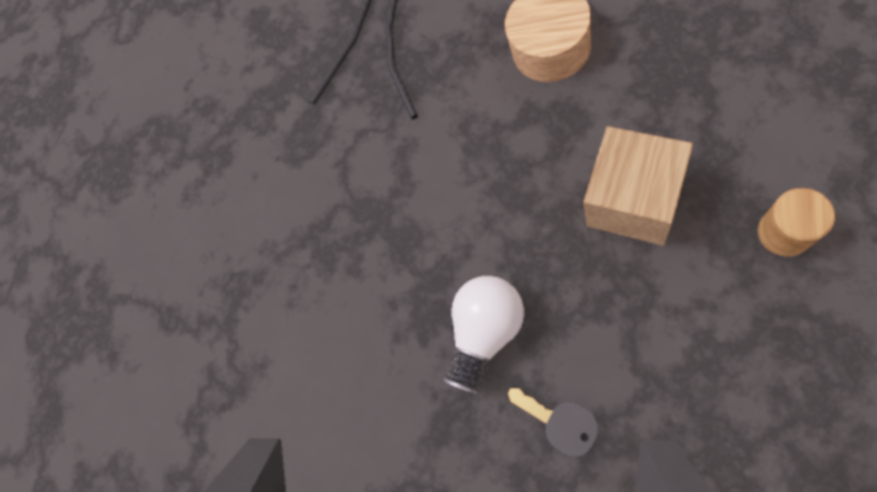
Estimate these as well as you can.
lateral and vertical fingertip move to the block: right 0.08 m / up 0.04 m
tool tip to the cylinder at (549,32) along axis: 0.20 m
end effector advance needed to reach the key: 0.11 m
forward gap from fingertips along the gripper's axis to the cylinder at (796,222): 0.12 m
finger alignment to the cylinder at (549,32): right 0.05 m / up 0.11 m
